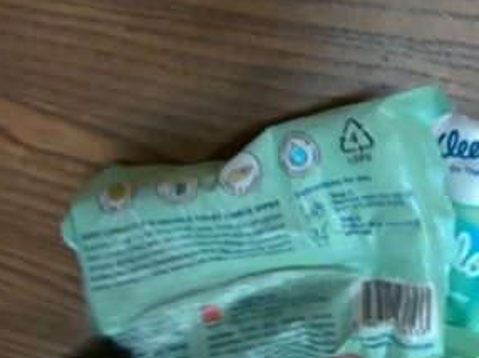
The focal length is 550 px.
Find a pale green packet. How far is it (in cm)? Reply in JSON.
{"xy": [265, 258], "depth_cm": 15.9}
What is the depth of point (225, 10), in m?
0.181
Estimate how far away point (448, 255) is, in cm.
15.6
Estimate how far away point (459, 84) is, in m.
0.185
